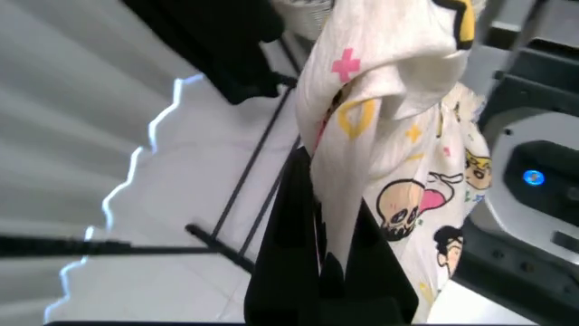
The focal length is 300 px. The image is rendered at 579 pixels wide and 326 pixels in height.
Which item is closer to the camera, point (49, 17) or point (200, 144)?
point (49, 17)

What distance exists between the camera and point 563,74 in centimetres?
31.9

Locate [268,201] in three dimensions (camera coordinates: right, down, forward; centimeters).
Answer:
(-7.0, 14.1, 112.9)

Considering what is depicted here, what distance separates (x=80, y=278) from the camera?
130.9cm

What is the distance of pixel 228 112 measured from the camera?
1.311 metres

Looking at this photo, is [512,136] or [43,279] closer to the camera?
[512,136]

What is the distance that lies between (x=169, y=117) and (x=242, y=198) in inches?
23.06

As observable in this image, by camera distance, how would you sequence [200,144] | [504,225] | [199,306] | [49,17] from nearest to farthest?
[504,225] → [49,17] → [199,306] → [200,144]

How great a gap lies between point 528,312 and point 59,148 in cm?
136.5

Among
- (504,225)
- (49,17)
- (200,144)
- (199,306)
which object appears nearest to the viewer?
(504,225)

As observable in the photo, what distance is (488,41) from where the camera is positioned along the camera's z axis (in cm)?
92.3

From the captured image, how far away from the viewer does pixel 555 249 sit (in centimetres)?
27.2

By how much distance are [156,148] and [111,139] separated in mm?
195

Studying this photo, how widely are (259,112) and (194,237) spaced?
584 mm

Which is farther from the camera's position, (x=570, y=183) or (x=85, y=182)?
(x=85, y=182)

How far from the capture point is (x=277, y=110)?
1.239 meters

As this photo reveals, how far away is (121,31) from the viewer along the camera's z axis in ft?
3.591

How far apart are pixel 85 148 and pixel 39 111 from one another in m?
0.219

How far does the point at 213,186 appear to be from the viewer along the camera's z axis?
123.0cm

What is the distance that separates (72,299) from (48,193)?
1.704ft

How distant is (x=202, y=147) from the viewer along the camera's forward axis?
130.5cm

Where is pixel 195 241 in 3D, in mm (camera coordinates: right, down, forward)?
(-365, 309, 1184)

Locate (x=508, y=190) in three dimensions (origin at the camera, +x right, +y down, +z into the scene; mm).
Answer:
(224, 26, 292)
